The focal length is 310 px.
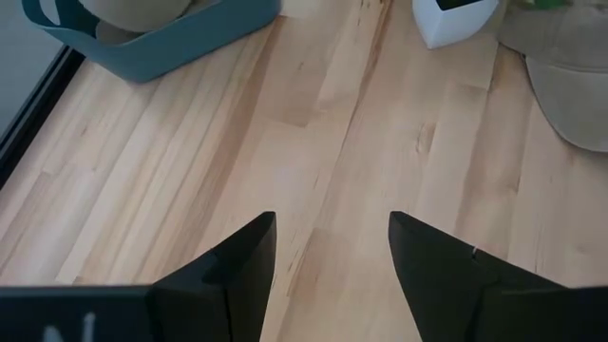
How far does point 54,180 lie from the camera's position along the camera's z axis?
377 mm

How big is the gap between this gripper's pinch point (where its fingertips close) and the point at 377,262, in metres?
0.215

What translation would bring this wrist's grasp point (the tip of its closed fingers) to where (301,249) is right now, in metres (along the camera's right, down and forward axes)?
(-0.015, 0.058, 0.208)

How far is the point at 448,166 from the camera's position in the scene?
1.070ft

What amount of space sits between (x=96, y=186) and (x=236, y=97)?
200 millimetres

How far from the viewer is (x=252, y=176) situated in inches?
13.76

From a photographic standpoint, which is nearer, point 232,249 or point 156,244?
point 232,249

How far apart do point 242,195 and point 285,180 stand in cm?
5.1

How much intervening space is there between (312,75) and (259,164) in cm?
13.1

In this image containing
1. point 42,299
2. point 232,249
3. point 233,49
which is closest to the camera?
point 42,299

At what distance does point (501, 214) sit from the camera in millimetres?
305

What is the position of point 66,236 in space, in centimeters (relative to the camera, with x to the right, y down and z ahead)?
(-27.8, 7.1, 35.2)

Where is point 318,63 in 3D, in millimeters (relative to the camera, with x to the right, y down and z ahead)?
(15, -140, 388)

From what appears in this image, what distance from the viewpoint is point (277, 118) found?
1.211ft

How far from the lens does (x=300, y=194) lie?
336 mm

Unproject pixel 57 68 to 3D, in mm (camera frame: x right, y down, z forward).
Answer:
(-335, -142, 409)

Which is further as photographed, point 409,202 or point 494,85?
point 494,85

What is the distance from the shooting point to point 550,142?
0.322m

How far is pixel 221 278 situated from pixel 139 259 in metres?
0.327

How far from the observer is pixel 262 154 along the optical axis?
0.357m

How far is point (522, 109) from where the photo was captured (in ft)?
1.105

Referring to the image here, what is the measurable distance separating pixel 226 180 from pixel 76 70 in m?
0.289

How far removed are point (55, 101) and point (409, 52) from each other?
1.551 ft

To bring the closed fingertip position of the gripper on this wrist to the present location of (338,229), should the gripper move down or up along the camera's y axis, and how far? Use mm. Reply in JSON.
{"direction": "down", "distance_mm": 38}

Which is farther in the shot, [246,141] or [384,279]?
[246,141]

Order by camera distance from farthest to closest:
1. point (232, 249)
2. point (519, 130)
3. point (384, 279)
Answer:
point (519, 130) > point (384, 279) > point (232, 249)

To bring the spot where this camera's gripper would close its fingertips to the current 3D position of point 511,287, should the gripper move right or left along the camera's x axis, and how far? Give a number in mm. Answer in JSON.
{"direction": "right", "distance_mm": 28}
